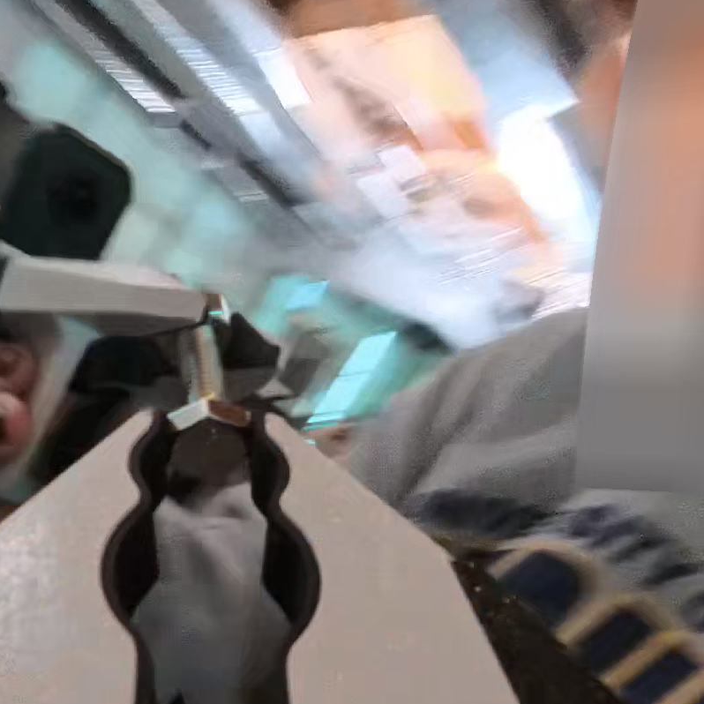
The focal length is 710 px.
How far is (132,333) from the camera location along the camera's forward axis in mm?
159

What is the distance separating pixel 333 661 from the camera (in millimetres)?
76

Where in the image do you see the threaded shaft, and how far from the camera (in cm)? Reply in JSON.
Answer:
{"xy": [208, 364], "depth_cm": 15.1}

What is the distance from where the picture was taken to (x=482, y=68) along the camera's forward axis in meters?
3.549

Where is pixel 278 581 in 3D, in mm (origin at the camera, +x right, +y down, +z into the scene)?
(-11, 35, 103)

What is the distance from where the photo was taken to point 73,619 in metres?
0.075

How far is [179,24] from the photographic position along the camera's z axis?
5.150 m

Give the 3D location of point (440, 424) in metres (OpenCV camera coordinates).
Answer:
(0.045, 0.043, 0.405)

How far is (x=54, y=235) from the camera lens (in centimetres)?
27.1

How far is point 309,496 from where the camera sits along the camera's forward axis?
0.350ft

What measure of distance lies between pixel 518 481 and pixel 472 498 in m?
0.023

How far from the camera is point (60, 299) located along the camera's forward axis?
0.160m
